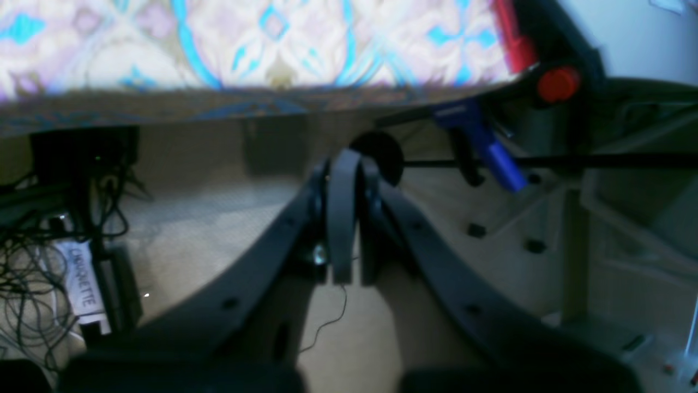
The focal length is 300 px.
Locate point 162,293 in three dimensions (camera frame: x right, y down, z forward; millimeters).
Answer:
(-492, 256, 785)

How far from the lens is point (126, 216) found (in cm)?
73.8

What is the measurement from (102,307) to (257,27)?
841 mm

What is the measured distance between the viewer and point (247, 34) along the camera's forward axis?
0.478 ft

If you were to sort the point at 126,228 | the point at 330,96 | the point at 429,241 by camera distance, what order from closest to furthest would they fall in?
1. the point at 429,241
2. the point at 330,96
3. the point at 126,228

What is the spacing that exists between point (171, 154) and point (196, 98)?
0.726 meters

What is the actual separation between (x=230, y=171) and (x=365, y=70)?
73.6 centimetres

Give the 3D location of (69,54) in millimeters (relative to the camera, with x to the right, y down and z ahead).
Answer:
(-112, -57, 118)

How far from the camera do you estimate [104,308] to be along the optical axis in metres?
0.699

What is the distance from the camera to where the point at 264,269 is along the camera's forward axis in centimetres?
6.6

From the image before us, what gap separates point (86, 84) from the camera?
4.78 inches

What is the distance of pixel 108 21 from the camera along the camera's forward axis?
122 millimetres

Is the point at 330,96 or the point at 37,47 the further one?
the point at 330,96

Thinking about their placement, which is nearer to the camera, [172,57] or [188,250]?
[172,57]

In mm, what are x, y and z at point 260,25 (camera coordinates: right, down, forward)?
(-44, -85, 148)

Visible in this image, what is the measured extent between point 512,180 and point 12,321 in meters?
1.012

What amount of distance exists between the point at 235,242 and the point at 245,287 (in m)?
0.851

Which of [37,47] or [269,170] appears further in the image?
[269,170]

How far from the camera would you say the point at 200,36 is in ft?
0.450

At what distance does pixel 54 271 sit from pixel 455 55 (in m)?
0.896

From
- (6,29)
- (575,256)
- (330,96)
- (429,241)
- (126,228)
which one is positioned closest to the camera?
(429,241)

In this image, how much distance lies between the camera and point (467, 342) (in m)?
0.050

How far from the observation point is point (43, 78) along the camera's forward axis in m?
0.115
